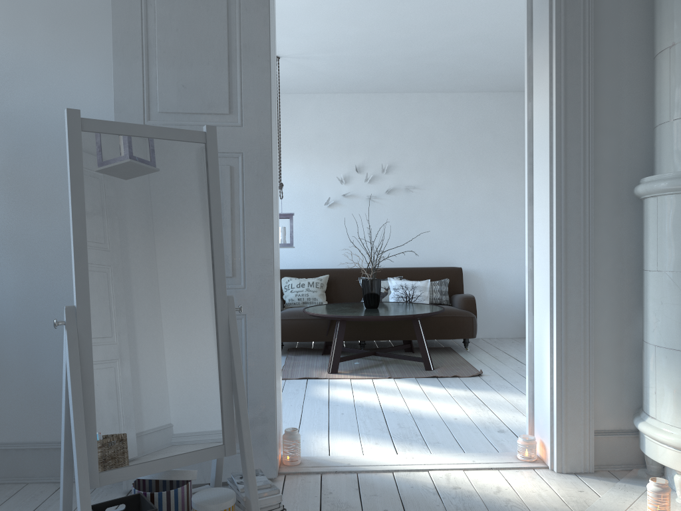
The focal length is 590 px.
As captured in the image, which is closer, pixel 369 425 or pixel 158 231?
pixel 158 231

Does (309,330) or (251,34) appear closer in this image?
(251,34)

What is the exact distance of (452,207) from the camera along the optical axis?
673cm

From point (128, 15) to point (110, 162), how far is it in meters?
1.00

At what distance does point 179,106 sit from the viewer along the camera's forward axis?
8.39 feet

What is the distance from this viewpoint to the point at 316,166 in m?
6.69

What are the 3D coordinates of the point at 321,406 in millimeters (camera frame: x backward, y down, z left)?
(-3962, 939, 127)

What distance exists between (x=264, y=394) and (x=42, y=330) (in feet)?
3.53

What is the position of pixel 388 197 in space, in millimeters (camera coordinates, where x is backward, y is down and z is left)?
(-6713, -786, -549)

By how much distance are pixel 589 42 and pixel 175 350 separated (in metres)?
2.25

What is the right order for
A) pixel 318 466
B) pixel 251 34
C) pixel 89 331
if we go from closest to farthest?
pixel 89 331 → pixel 251 34 → pixel 318 466

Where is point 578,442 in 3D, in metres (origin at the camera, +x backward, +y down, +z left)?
(-2.74, 0.82, -1.11)

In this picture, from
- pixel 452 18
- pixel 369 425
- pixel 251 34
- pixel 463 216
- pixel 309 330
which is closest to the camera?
pixel 251 34

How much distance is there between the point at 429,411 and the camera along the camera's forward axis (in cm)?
380

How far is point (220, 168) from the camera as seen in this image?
2596 mm

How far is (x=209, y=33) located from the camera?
101 inches

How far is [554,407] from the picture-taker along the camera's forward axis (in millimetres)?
2761

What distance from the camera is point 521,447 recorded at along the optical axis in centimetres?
287

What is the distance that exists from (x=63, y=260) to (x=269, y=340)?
3.37ft

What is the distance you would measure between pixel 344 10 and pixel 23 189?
270 cm

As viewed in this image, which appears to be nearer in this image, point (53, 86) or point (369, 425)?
point (53, 86)

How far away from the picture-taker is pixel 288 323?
5.76 meters

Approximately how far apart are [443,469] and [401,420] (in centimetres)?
83
